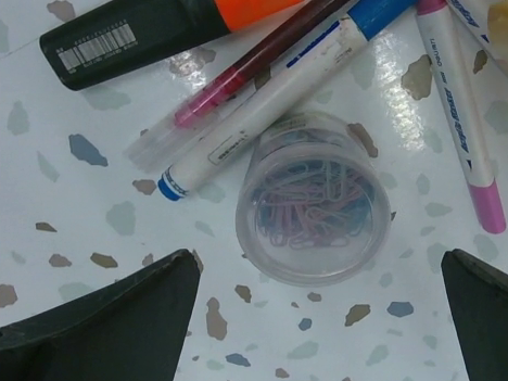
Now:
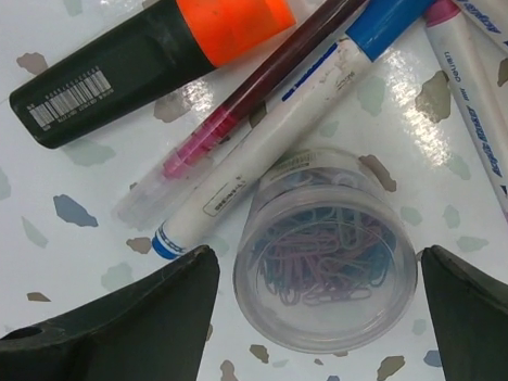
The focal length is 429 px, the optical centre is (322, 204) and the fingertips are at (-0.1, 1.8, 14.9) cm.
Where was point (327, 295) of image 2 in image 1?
[310, 241]
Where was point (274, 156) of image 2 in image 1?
[274, 116]
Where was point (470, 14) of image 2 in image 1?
[455, 8]
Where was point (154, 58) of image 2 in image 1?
[178, 17]
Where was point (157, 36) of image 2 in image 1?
out of view
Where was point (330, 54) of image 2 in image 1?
[332, 30]
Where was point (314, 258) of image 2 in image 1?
[303, 208]
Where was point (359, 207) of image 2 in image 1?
[347, 163]
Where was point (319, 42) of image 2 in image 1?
[323, 19]
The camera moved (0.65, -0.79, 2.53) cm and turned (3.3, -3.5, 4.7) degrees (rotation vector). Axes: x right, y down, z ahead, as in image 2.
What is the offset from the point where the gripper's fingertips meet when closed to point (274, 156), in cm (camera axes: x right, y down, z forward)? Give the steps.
Same point in image 1: (274, 116)
Lens distortion: small
Without the rotation = (274, 116) rotated by (-3.3, 3.5, -4.7) degrees = (295, 145)
Parallax in x = 295 - 274 = 21 px
Pixels from centre = 295 - 322 = -27 px
Depth = (focal length · move right - pixels from centre · move ahead) / parallax = (429 · 0.65 - (-27) · 2.53) / 21 = (278.85 - (-68.31)) / 21 = 347.16 / 21 = 16.5 cm
Right of the camera = (x - centre x) · depth / focal length = (274 - 322) · 16.5 / 429 = -1.8 cm
Down from the camera = (y - centre y) · depth / focal length = (156 - 204) · 16.5 / 429 = -1.8 cm
From the fingertips = (right, down, depth) - fingertips = (-1.8, -1.8, 16.5) - (-0.1, 1.8, 14.9) = (-1.7, -3.6, 1.6) cm
Would closing now pinch that exact spot? no
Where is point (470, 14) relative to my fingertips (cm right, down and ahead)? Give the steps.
Same point in image 1: (455, 8)
Lens distortion: small
Without the rotation = (455, 8) rotated by (-3.3, 3.5, -4.7) degrees = (465, 22)
Parallax in y = 22 - 14 = 8 px, too small to triangulate
Depth ≈ 14.8 cm
Right of the camera = (x - centre x) · depth / focal length = (470 - 322) · 14.8 / 429 = 5.1 cm
Down from the camera = (y - centre y) · depth / focal length = (14 - 204) · 14.8 / 429 = -6.6 cm
From the fingertips = (right, down, depth) - fingertips = (5.1, -6.6, 14.8) - (-0.1, 1.8, 14.9) = (5.2, -8.4, -0.1) cm
Would closing now pinch that exact spot? no
